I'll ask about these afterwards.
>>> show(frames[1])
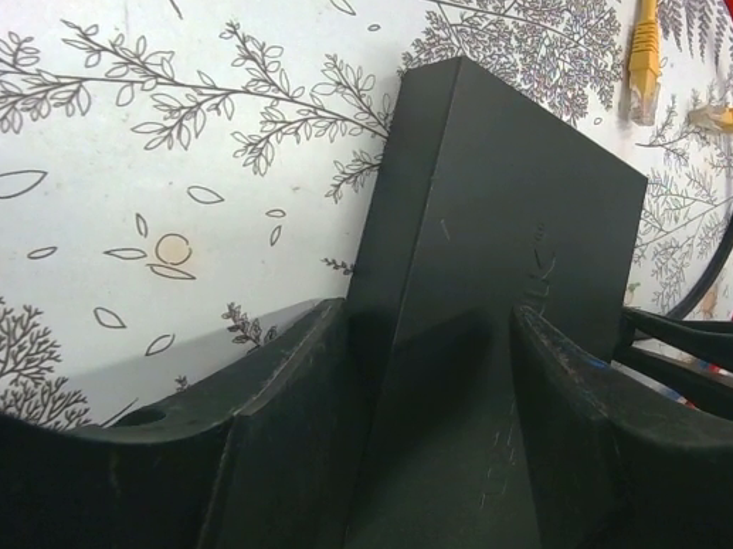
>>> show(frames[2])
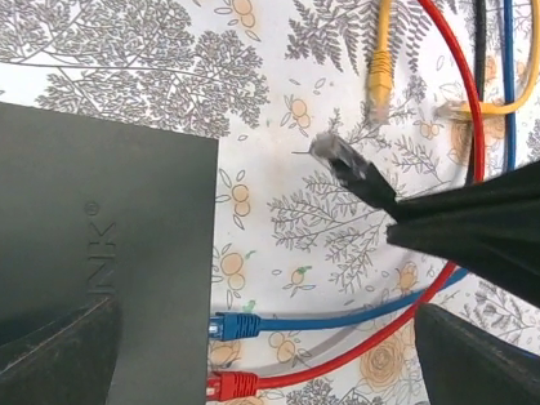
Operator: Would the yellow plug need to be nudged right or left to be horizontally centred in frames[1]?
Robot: left
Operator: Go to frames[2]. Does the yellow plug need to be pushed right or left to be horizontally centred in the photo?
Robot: left
